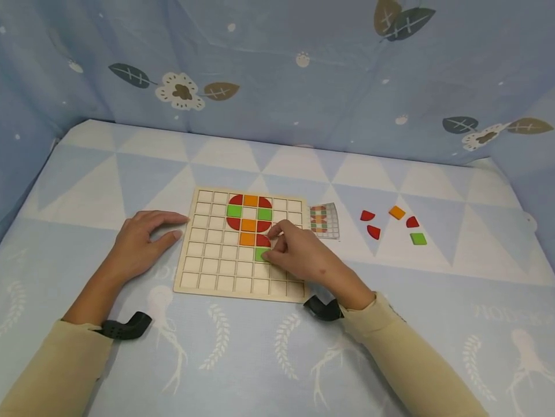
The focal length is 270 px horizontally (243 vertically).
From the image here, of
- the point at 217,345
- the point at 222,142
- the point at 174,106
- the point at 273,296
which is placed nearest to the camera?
the point at 217,345

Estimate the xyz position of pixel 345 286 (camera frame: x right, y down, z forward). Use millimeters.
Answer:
(91, 116, 381)

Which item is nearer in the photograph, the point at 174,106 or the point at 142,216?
the point at 142,216

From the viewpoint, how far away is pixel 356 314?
0.37 m

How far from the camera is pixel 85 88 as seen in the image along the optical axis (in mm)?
489

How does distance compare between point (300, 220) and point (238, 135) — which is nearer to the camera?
point (300, 220)

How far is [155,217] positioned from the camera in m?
0.42

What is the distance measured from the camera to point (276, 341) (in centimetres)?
41.7

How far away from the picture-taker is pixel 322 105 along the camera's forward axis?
1.741ft

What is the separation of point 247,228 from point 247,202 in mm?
59

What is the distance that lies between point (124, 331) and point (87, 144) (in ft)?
1.37

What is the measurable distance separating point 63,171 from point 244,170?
1.150 ft

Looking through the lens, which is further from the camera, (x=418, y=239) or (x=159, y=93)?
(x=418, y=239)

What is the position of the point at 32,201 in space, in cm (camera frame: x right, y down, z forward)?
(-43.1, -1.4, 43.5)

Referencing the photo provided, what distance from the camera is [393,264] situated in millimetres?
530

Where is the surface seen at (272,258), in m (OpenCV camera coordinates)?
(-0.010, 0.091, 0.445)

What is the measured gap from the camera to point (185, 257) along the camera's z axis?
447mm

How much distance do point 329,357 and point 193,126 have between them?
54.6cm

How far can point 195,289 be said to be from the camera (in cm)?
42.6

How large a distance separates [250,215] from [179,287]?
18.9cm

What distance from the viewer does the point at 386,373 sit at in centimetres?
38.0

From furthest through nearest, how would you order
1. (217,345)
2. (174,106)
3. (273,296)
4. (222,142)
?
(222,142), (174,106), (273,296), (217,345)

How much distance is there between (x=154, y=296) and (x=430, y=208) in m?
0.58
